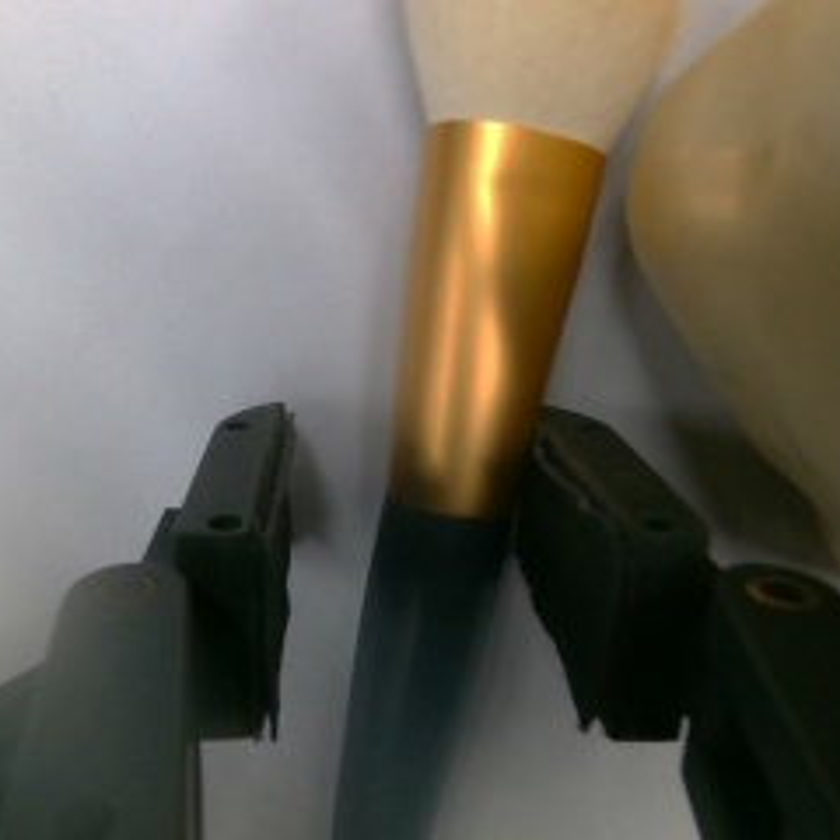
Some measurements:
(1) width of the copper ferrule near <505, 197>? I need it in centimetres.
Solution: Approximately 1.9 cm.
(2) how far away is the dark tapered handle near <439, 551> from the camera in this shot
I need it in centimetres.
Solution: Approximately 9.3 cm.
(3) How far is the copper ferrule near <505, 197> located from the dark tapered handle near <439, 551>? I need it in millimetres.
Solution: Approximately 43 mm.
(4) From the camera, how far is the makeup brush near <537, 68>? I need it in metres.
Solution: Approximately 0.084 m.
